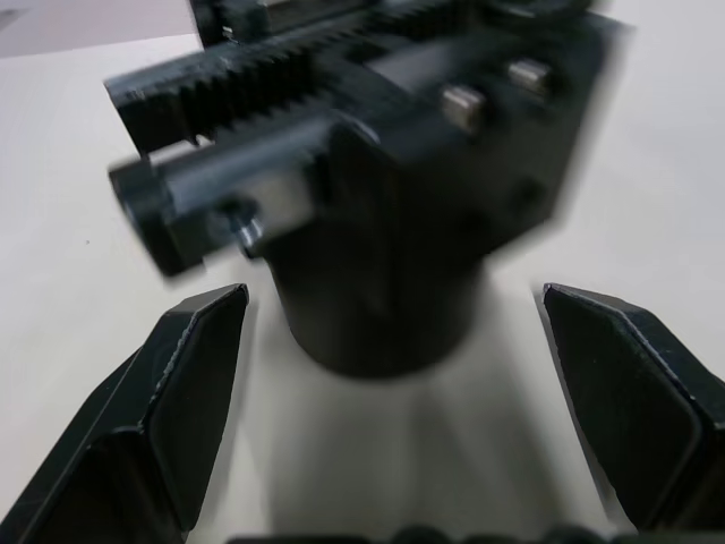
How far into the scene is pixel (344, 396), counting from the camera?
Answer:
approx. 0.098 meters
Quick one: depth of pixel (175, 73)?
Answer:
approx. 0.068 meters
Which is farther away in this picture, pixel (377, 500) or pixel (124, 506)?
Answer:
pixel (377, 500)
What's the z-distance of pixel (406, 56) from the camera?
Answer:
approx. 0.062 meters
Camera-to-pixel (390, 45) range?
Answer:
approx. 0.065 meters
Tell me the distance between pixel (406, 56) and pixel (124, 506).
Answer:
approx. 0.072 meters
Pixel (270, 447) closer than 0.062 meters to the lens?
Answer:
no
